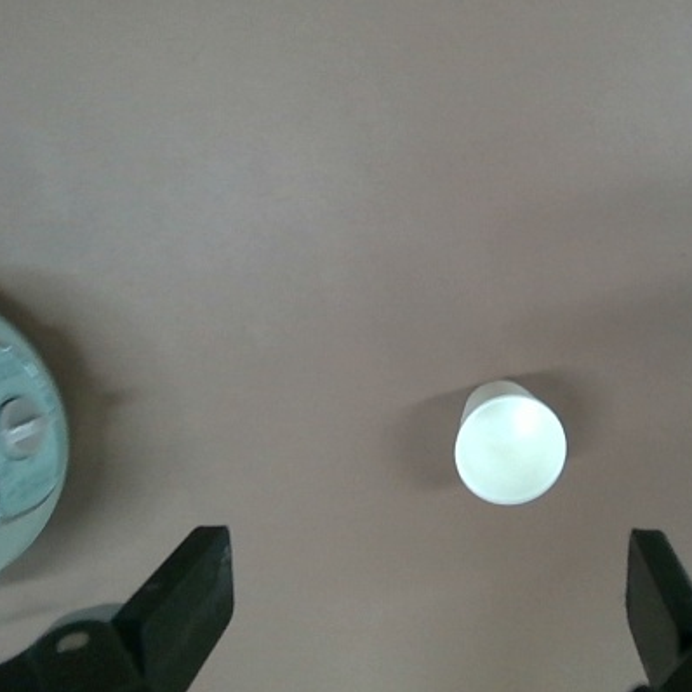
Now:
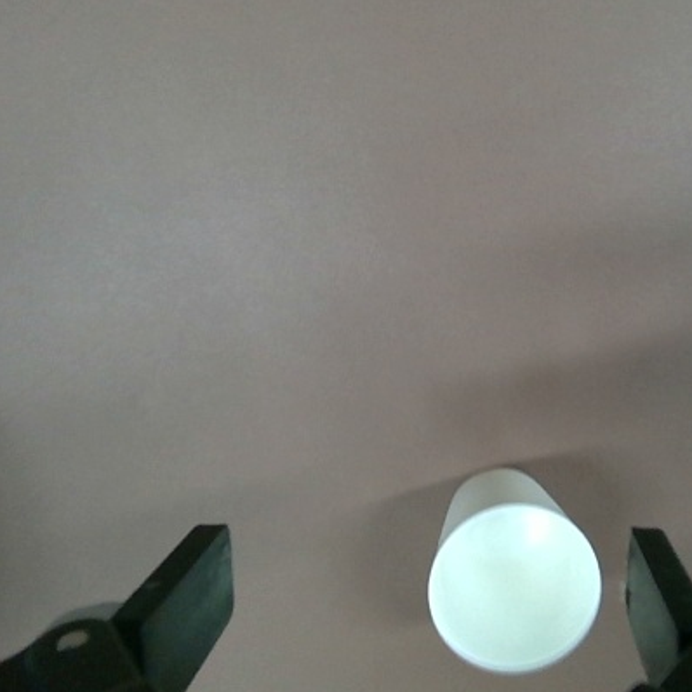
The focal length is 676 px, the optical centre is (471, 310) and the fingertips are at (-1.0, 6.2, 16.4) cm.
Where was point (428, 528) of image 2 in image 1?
[450, 420]
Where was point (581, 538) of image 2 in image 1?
[555, 420]
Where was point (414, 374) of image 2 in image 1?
[442, 314]
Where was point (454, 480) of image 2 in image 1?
[469, 388]
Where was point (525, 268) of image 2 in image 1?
[522, 240]
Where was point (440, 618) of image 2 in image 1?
[462, 470]
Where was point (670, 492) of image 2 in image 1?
[619, 400]
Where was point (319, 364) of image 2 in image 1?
[374, 306]
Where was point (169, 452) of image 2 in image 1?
[270, 368]
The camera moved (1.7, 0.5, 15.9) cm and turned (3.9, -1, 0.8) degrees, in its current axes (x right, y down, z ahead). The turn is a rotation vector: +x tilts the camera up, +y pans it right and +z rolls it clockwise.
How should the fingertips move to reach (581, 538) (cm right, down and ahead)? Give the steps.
Match in image 1: (555, 420)
Lens distortion: small
Without the rotation = (555, 420) rotated by (-3.9, 1, -0.8) degrees = (570, 467)
Shift in y = 467 - 538 = -71 px
Pixels from centre = 467 - 310 = 157 px
Depth = (focal length * move down - pixels from centre * move ahead) / shift = (676 * 0.5 - 157 * 15.9) / (-71) = (338 - 2496.3) / (-71) = -2158.3 / (-71) = 30.4 cm
Right of the camera = (x - centre x) * depth / focal length = (581 - 471) * 30.4 / 676 = 4.9 cm
Down from the camera = (y - centre y) * depth / focal length = (538 - 310) * 30.4 / 676 = 10.3 cm
Offset = (right, down, depth) - fingertips = (4.9, 10.3, 30.4) - (-1.0, 6.2, 16.4) = (5.9, 4.1, 14.0) cm
If I closed now, would that point be between the fingertips? no
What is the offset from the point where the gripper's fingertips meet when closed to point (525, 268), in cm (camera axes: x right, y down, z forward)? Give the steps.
Match in image 1: (522, 240)
Lens distortion: small, but there's too little parallax to triangulate reliably
Estimated depth ~ 36.7 cm
Right of the camera = (x - centre x) * depth / focal length = (525 - 471) * 36.7 / 676 = 2.9 cm
Down from the camera = (y - centre y) * depth / focal length = (268 - 310) * 36.7 / 676 = -2.3 cm
Offset = (right, down, depth) - fingertips = (2.9, -2.3, 36.7) - (-1.0, 6.2, 16.4) = (3.9, -8.5, 20.3) cm
If I closed now, would that point be between the fingertips? no
